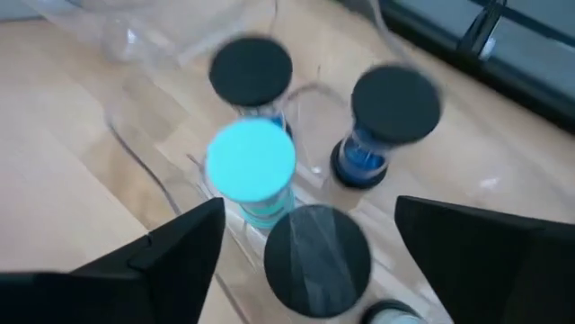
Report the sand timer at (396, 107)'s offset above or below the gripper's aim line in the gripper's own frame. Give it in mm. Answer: 29 mm up
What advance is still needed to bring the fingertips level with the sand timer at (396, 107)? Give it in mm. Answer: About 55 mm
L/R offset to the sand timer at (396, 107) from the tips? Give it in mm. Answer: 46 mm to the right
